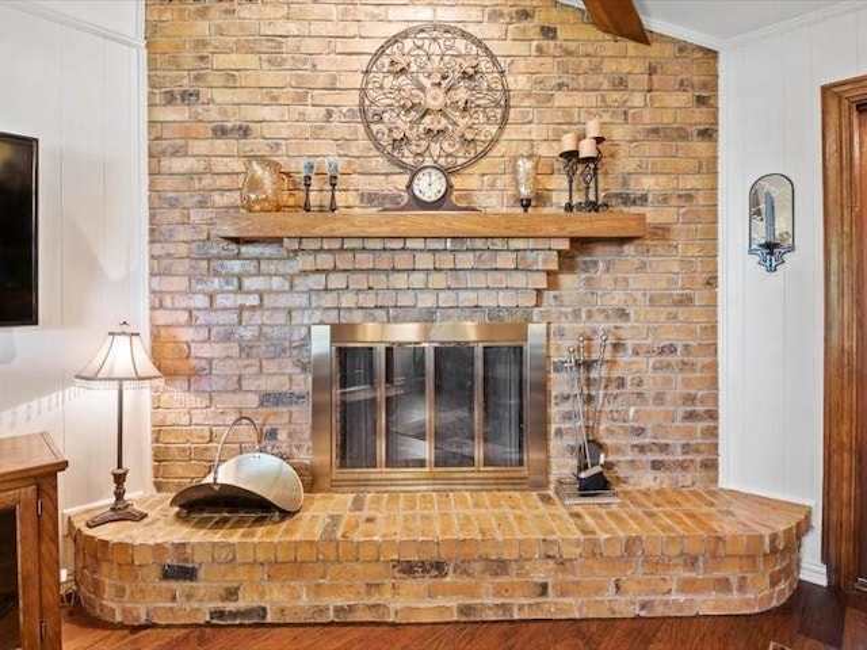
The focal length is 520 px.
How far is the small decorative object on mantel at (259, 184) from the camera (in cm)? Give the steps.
Endpoints: (260, 157), (260, 212)
Actual size ≈ 24.9 cm
Apparent size = 212 − 157 = 55 px
Depth = focal length × actual size / apparent size = 520 × 24.9 / 55 = 235.4 cm
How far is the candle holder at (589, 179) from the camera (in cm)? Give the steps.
Endpoints: (586, 158), (590, 212)
Actual size ≈ 25.6 cm
Apparent size = √((590 − 586)² + (212 − 158)²) = 54 px
Depth = focal length × actual size / apparent size = 520 × 25.6 / 54 = 246.5 cm
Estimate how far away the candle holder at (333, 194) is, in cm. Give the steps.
Endpoints: (333, 175), (333, 213)
Actual size ≈ 17.6 cm
Apparent size = 213 − 175 = 38 px
Depth = focal length × actual size / apparent size = 520 × 17.6 / 38 = 240.8 cm
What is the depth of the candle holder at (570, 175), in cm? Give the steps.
Endpoints: (568, 150), (573, 212)
Actual size ≈ 29.1 cm
Apparent size = √((573 − 568)² + (212 − 150)²) = 62 px
Depth = focal length × actual size / apparent size = 520 × 29.1 / 62 = 244.1 cm
